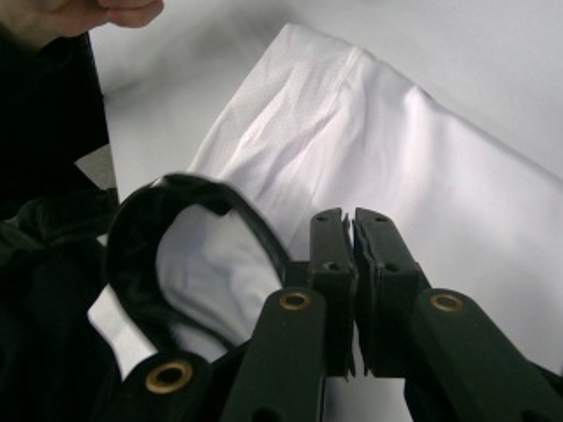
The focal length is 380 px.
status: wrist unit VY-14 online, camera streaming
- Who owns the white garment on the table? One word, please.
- Unknown
- How far apart, point to point, are pixel (x=447, y=243) and the spot at (x=155, y=231)?
- 13.2 cm
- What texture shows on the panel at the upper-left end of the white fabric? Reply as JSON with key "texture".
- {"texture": "mesh-like, small dots"}
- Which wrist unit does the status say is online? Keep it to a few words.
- Wrist unit VY-14
- Quick one: depth of pixel (x=461, y=315)?
- 6.4 cm
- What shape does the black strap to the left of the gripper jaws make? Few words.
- A curved loop
